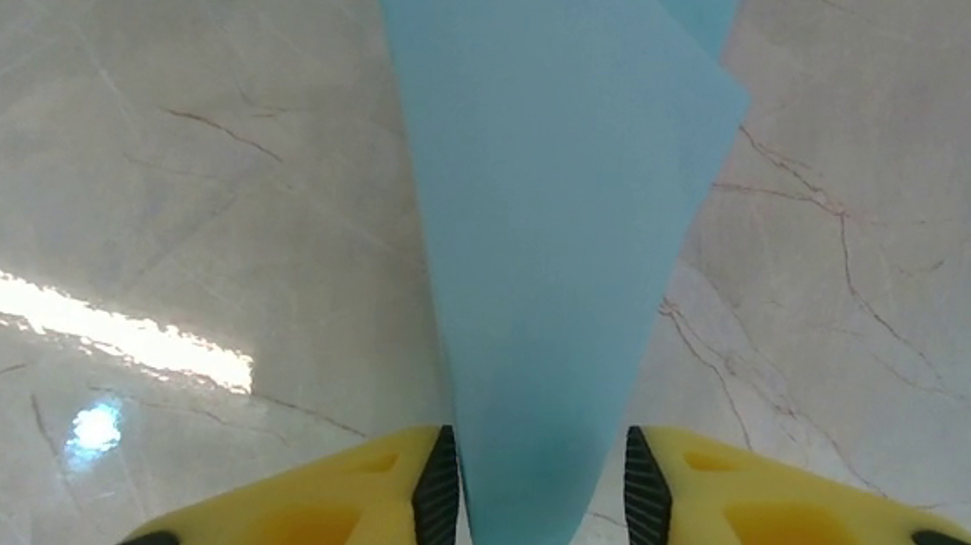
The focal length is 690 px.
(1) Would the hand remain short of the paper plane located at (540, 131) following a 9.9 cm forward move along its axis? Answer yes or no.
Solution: no
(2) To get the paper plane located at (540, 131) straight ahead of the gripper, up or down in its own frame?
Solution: up
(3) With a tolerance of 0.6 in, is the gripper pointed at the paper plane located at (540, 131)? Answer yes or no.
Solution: no
